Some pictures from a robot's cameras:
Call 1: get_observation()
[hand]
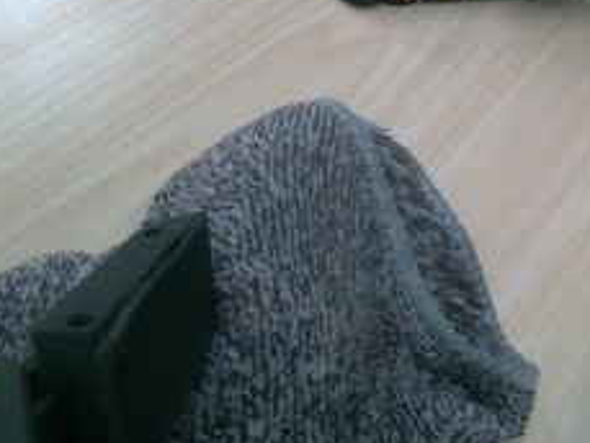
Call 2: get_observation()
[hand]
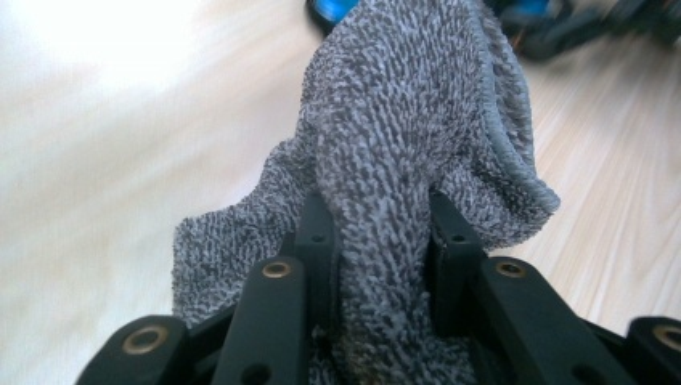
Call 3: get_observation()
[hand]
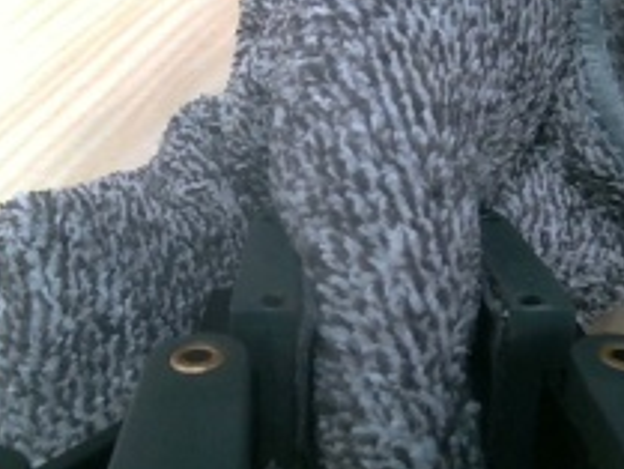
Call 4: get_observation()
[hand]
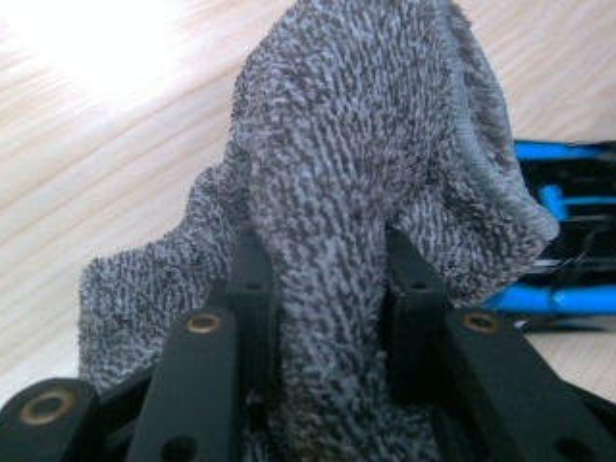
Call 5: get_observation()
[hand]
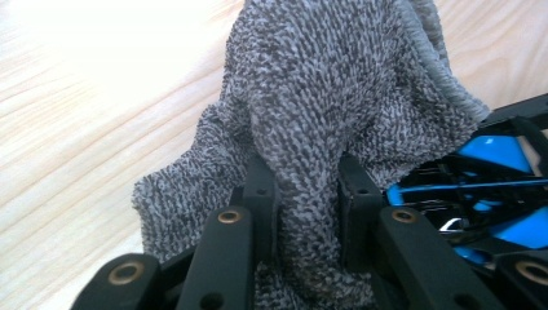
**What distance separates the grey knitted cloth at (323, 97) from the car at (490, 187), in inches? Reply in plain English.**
The estimated distance from the car at (490, 187) to the grey knitted cloth at (323, 97) is 3.7 inches.

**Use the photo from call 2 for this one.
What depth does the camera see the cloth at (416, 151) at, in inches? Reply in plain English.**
The cloth at (416, 151) is at a depth of 3.3 inches.

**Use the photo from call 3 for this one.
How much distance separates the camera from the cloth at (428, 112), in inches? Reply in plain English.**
The distance from the camera to the cloth at (428, 112) comes out to 3.0 inches.

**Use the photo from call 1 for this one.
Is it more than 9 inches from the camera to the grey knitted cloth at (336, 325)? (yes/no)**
No

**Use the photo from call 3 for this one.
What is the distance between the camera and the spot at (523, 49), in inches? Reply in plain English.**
From where the picture was taken, the spot at (523, 49) is about 3.3 inches away.

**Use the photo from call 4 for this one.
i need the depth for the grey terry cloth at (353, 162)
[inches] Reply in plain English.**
From the lens, the grey terry cloth at (353, 162) is about 3.1 inches away.

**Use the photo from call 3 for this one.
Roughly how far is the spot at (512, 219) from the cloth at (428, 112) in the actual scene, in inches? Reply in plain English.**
Taking depth into account, the spot at (512, 219) and the cloth at (428, 112) are 1.1 inches apart.

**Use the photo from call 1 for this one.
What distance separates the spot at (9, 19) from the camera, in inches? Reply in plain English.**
The spot at (9, 19) appears at a camera distance of 7.9 inches.

